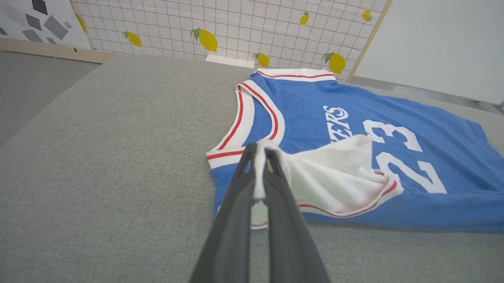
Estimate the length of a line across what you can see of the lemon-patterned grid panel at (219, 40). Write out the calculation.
Physical size: about 129.1 cm
Endpoints: (88, 40), (366, 40)
Size in pixels = 366 - 88 = 278 px
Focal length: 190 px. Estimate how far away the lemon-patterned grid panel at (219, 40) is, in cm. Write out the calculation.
Distance = focal length * physical size / size in pixels = 190 * 129.1 / 278 = 88.2 cm
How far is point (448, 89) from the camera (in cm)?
112.9
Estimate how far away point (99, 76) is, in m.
0.337
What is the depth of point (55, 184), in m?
0.185
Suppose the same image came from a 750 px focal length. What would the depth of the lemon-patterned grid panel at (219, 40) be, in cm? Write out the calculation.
Distance = focal length * physical size / size in pixels = 750 * 129.1 / 278 = 348.3 cm
